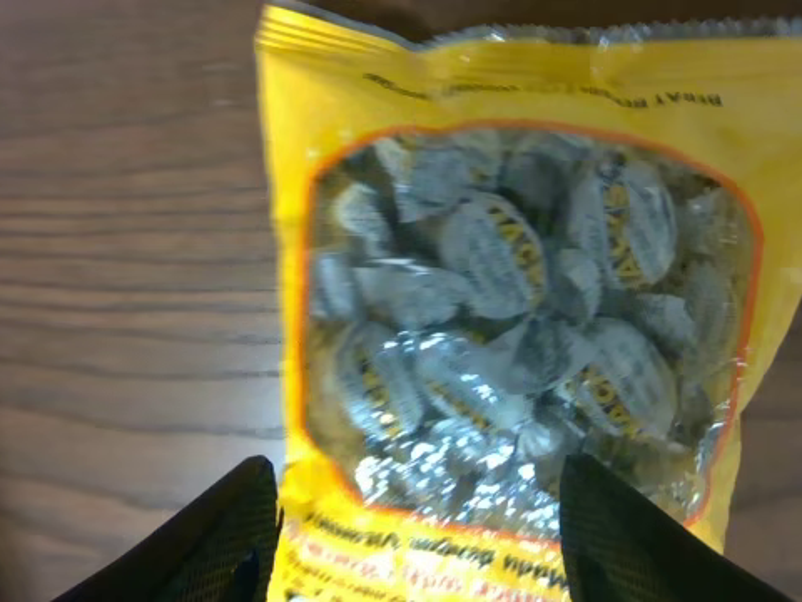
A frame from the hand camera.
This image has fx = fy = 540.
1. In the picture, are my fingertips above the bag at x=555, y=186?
No.
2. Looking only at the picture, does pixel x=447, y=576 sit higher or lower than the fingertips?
Lower.
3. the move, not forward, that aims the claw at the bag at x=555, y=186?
Right 25 millimetres, up 50 millimetres.
